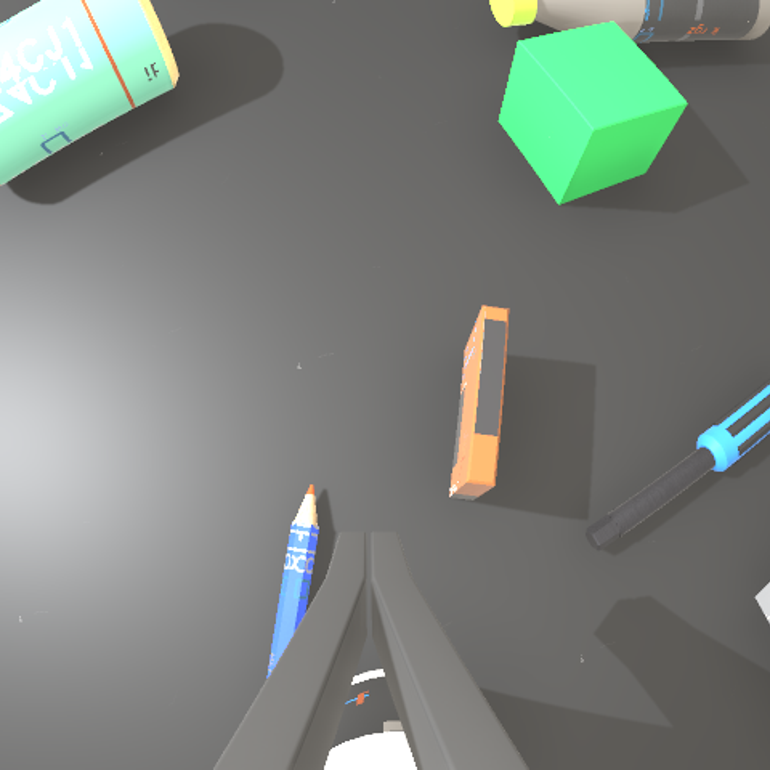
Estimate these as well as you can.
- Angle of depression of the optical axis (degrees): 73
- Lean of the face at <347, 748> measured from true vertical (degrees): 0
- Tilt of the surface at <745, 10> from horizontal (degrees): 69
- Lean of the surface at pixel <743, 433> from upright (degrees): 84
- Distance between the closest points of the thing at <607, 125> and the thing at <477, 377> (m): 0.08
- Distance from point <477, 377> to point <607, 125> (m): 0.11
